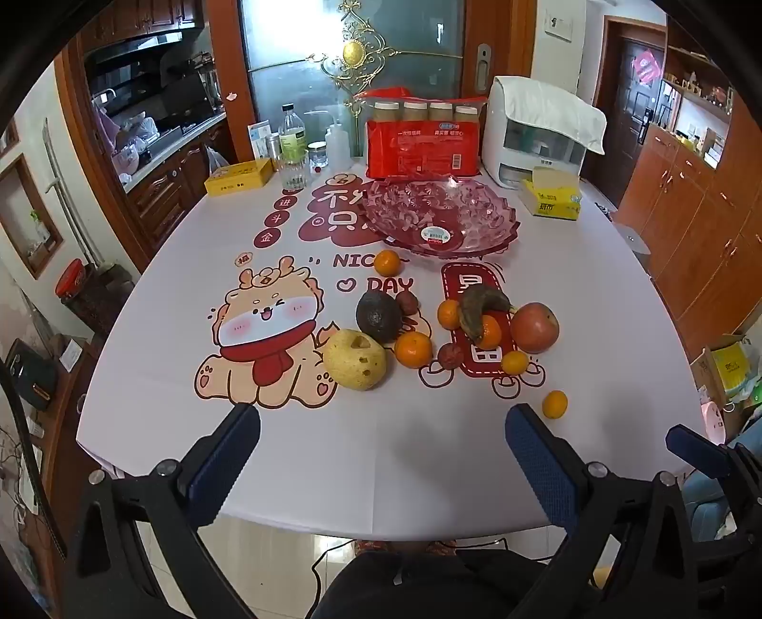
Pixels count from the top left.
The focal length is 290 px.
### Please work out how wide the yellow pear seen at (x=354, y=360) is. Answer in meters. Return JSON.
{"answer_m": 0.075}

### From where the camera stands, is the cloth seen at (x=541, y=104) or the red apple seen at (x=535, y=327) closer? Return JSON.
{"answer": "red apple"}

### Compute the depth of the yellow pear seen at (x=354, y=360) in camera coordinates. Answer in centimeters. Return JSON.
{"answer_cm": 30.4}

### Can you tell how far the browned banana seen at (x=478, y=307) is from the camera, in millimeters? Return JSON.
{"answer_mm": 344}

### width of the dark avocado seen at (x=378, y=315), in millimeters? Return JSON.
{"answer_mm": 62}

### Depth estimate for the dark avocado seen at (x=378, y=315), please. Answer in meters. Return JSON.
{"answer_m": 0.350}

